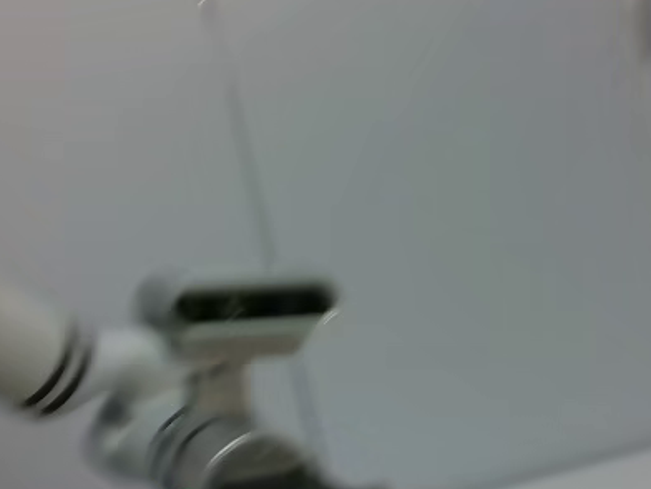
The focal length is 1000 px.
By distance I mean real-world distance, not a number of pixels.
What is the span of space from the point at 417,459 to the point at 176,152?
1.121ft

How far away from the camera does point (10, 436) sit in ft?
2.731

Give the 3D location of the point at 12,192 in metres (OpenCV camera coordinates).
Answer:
(-0.250, -0.041, 0.836)

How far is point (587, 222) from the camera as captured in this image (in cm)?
93.1

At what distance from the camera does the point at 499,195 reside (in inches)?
36.06

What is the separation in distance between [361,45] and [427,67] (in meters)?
0.063

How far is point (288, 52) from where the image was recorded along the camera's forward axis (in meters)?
0.885

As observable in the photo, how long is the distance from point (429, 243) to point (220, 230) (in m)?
0.187

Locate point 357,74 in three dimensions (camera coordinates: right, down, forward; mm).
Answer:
(29, -150, 896)

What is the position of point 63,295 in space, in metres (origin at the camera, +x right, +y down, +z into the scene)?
(-0.213, 0.042, 0.841)

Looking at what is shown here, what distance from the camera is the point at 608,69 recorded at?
941 millimetres

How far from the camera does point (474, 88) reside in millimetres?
915

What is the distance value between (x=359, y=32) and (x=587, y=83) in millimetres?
221

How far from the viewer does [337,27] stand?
894 millimetres

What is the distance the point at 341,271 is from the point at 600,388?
273 millimetres

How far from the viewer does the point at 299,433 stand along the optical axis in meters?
0.873

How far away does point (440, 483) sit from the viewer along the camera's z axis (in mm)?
896

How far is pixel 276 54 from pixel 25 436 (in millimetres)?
381
